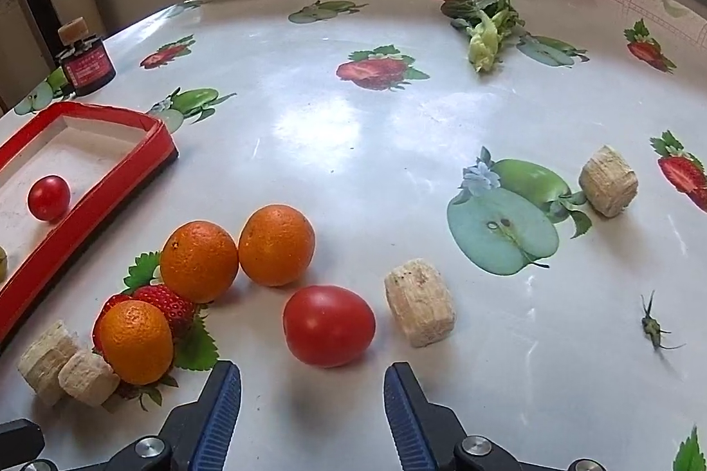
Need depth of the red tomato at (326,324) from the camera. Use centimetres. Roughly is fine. 14 centimetres or so.
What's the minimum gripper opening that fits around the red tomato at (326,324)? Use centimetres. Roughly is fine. It's about 3 centimetres across.
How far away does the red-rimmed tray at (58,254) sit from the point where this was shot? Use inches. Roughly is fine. I'd estimate 8 inches.
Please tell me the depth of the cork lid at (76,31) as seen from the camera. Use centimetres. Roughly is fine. Roughly 32 centimetres from the viewpoint.
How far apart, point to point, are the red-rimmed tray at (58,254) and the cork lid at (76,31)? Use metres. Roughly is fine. Approximately 0.31 metres.
